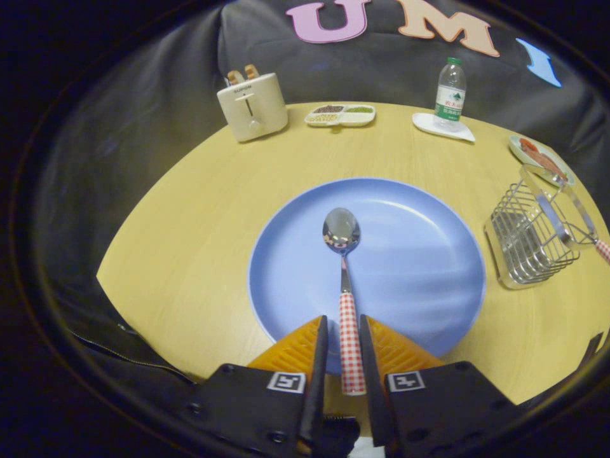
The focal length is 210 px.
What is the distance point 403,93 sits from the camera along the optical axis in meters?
0.493

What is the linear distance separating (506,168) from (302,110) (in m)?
0.555

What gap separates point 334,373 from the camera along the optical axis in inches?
4.23

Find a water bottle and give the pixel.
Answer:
(450, 95)

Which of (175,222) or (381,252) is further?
(175,222)

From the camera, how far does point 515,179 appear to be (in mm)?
217

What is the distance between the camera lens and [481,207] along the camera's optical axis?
19.7 centimetres

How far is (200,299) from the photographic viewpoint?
193 mm

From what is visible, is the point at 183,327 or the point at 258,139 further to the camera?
the point at 258,139

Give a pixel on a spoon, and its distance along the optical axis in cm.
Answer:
(342, 249), 19.0 cm

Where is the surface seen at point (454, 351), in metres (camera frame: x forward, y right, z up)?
(0.109, 0.116, -0.118)

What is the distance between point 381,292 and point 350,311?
0.040 m

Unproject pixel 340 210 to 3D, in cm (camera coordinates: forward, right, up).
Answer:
(21.4, 3.7, 2.2)

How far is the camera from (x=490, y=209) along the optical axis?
191mm

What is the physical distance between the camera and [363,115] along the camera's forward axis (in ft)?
1.269

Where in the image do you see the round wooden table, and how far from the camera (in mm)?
(204, 210), 287 mm

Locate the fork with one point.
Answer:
(597, 238)

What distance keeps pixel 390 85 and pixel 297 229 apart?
2.187 feet

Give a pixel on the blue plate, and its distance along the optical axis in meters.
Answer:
(419, 266), 0.165 meters

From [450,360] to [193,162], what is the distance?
587 mm

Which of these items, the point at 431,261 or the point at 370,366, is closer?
the point at 370,366

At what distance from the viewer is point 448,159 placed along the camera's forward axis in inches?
10.62

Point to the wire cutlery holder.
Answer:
[530,238]
